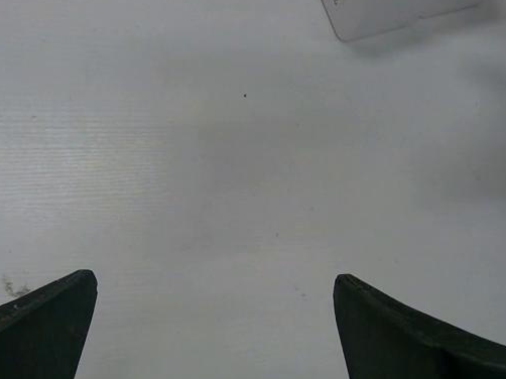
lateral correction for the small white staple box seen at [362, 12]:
right
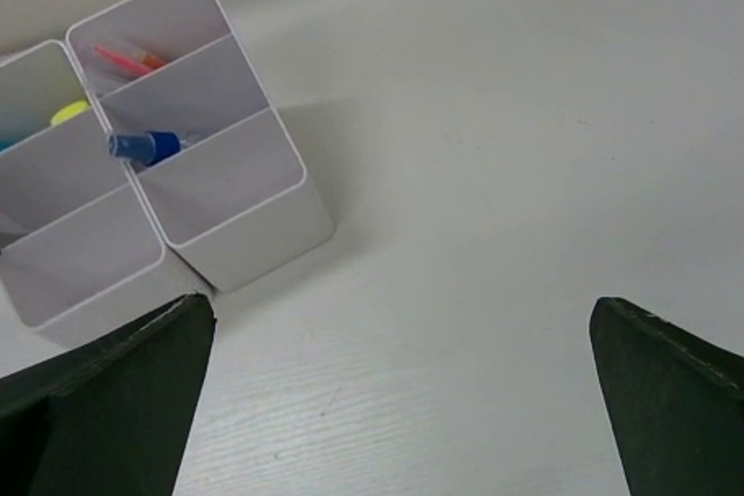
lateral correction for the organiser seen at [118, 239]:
left
